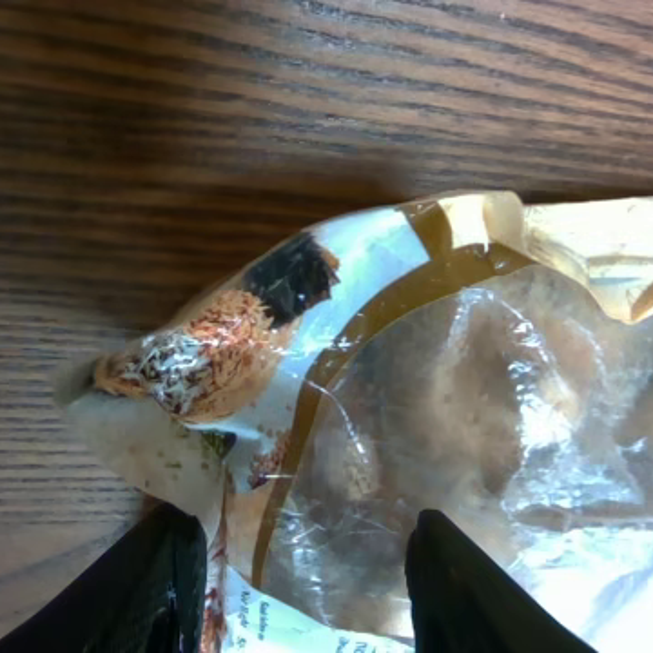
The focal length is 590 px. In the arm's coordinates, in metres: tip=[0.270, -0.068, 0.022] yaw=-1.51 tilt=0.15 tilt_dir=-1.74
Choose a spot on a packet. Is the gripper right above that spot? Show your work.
Packet: at (575, 372)
Spot straight below the gripper: (295, 536)
Gap right in the picture ≈ 0.052 m
Gap up in the picture ≈ 0.019 m
Picture right, in the arm's axes = (cos(yaw), sin(yaw)) = (cos(-1.51), sin(-1.51)) = (0.061, -0.998)
Picture up, in the arm's axes = (-sin(yaw), cos(yaw)) = (0.998, 0.061)
Move = gap right × picture right + gap up × picture up = 0.052 × (0.061, -0.998) + 0.019 × (0.998, 0.061) = (0.022, -0.051) m
New position = tip + move = (0.270, -0.068) + (0.022, -0.051) = (0.292, -0.119) m
Length of the move = √(0.022² + (-0.051)²) = 0.056 m
Lined up (within 0.02 m)? 0.056 ≥ 0.02, so no
